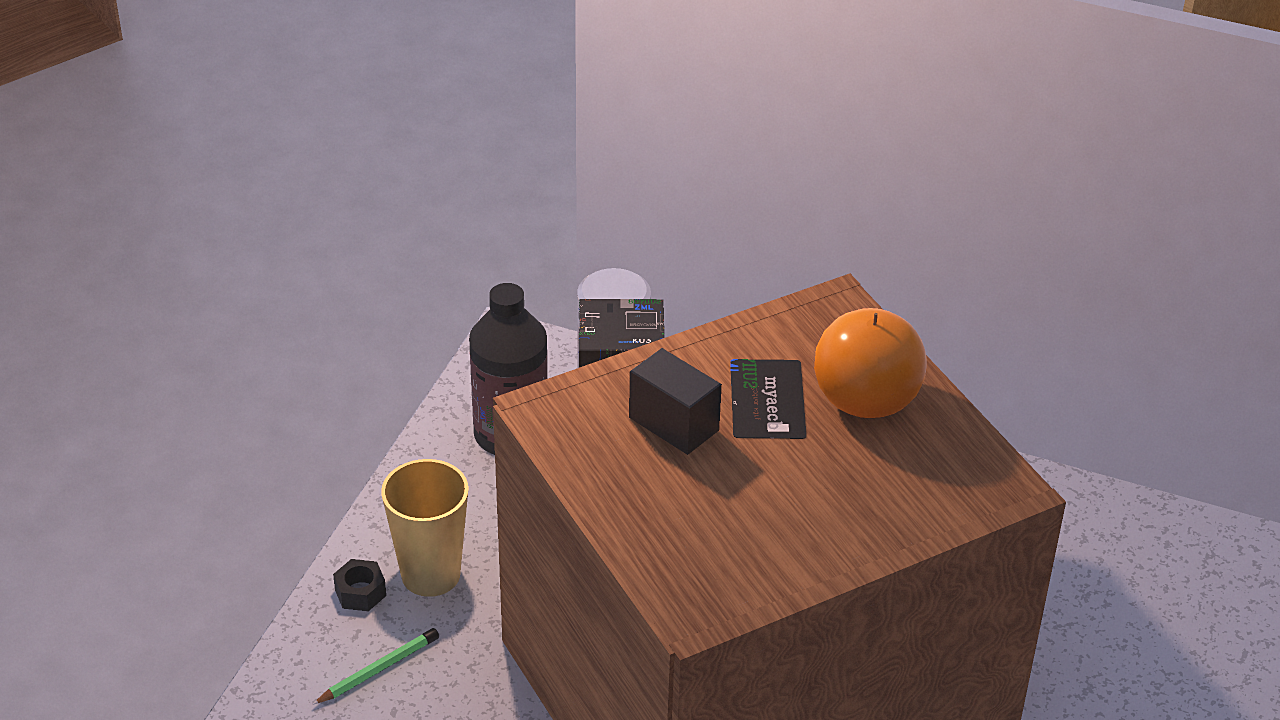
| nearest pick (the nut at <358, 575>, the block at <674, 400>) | The block |
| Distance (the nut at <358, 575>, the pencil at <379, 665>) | 0.10 meters |
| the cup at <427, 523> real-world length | 0.12 meters |
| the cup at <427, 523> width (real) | 0.06 meters |
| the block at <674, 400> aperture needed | 0.08 meters |
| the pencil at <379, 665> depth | 1.79 meters |
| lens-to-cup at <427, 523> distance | 1.79 meters |
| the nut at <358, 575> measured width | 0.04 meters |
